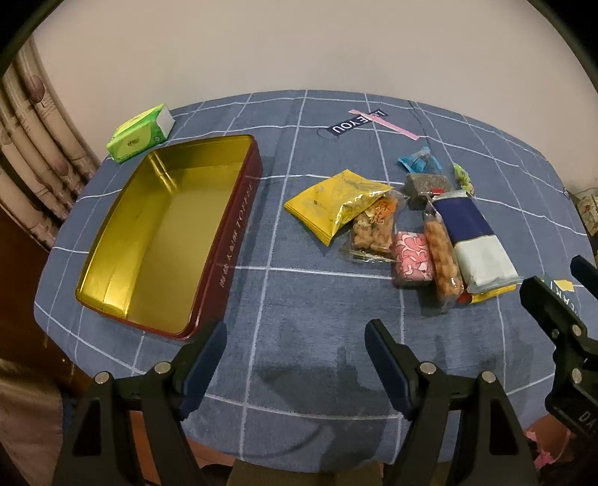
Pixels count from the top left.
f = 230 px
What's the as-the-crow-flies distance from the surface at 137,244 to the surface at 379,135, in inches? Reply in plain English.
The distance from the surface at 137,244 to the surface at 379,135 is 14.9 inches.
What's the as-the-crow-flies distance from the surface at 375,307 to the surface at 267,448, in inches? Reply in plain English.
The distance from the surface at 375,307 to the surface at 267,448 is 5.9 inches.
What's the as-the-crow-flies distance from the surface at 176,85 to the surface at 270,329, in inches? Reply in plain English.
The distance from the surface at 176,85 to the surface at 270,329 is 23.5 inches.
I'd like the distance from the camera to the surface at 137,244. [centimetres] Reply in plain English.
The camera sees the surface at 137,244 at a depth of 24.2 centimetres.
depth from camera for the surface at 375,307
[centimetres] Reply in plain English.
From the lens, the surface at 375,307 is about 18.7 centimetres away.
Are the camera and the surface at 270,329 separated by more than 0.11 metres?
Yes.
